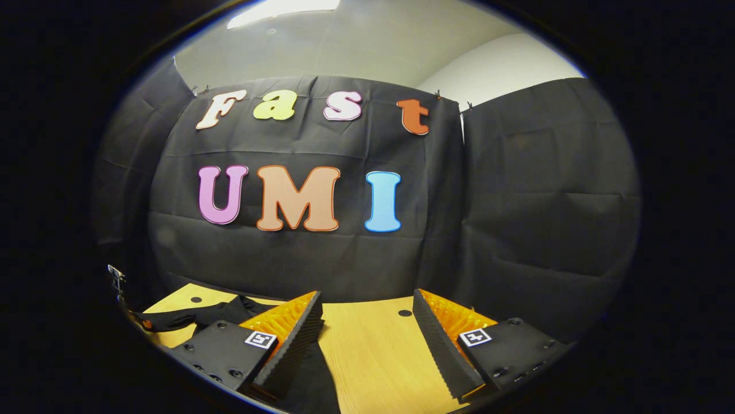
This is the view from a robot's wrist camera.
Operator: Estimate, in the real 3D scene, the distance from the surface at 310,138 to the surface at 295,206.
A. 565 mm
B. 264 mm
C. 387 mm
D. 827 mm
Robot: C
Operator: Depth estimate for the surface at 326,246, please.
A. 306 mm
B. 190 mm
C. 494 mm
D. 798 mm
Robot: D
Operator: How far is it from the surface at 400,215 over to the surface at 326,246?
A. 179 mm
B. 85 mm
C. 378 mm
Robot: C
